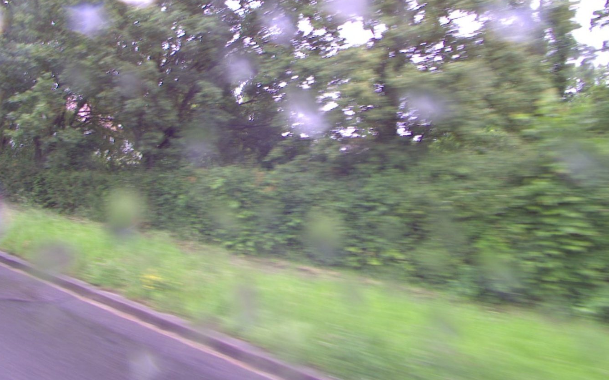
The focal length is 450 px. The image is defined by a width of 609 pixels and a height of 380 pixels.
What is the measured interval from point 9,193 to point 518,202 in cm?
1814

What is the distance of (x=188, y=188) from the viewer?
12.2 m

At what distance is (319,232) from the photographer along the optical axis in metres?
10.4

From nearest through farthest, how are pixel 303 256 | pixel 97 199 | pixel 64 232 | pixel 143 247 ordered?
pixel 143 247 → pixel 64 232 → pixel 303 256 → pixel 97 199

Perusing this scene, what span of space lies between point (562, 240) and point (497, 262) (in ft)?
4.20

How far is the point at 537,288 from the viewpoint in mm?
8105

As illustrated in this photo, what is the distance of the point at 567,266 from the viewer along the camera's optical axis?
309 inches

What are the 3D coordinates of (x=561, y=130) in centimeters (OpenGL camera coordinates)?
(456, 102, -839)

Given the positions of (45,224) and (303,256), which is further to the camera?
(303,256)

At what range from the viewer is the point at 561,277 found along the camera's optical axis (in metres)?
7.78

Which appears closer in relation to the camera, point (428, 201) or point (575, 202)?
point (575, 202)

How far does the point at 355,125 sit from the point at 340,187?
1.65 metres

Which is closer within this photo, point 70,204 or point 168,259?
point 168,259

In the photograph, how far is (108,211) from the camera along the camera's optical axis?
14.2m

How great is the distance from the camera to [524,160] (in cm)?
876

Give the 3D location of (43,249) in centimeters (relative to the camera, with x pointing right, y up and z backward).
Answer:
(-451, -99, -745)

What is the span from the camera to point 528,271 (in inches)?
317

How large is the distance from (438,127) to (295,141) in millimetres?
3904

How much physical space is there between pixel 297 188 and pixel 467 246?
3.97 meters

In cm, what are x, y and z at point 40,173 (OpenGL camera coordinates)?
(-1020, 62, -1673)

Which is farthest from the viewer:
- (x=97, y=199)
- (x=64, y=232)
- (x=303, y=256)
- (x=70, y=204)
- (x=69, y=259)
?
(x=70, y=204)

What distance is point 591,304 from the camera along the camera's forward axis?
7.49 metres

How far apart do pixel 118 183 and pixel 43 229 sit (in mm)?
5435
